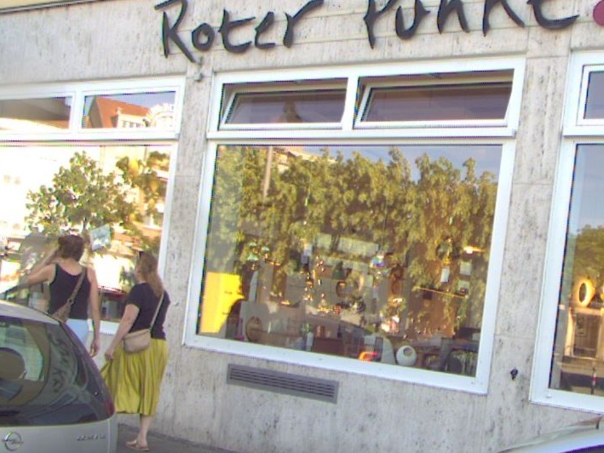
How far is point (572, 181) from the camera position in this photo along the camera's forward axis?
20.5 ft

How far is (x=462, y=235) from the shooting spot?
13.0 meters

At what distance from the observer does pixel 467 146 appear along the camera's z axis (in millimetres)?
6836

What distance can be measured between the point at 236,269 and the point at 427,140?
273 centimetres

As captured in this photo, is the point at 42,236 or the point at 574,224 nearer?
the point at 574,224

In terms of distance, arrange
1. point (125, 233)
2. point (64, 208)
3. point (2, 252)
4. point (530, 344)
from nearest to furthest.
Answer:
1. point (530, 344)
2. point (2, 252)
3. point (64, 208)
4. point (125, 233)

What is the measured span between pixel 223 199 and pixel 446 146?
2635 millimetres

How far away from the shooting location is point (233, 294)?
28.9 ft

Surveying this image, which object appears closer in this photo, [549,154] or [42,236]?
[549,154]

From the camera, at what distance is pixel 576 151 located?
630cm

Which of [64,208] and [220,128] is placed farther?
[64,208]

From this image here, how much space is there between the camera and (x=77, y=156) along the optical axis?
11.8m

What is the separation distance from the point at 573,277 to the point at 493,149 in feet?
3.97

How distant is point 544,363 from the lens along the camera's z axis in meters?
6.19

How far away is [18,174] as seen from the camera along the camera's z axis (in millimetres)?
11072

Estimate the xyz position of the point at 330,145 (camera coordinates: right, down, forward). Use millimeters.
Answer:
(276, -687, 7661)

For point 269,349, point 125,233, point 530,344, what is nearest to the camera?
point 530,344

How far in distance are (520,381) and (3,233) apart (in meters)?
6.68

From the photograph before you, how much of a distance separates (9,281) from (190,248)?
292 centimetres

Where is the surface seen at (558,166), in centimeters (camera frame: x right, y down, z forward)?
(195, -44, 631)

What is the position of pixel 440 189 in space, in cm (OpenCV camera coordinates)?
(205, -52, 1240)

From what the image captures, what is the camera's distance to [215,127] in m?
8.53

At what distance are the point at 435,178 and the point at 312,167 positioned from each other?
3.66m
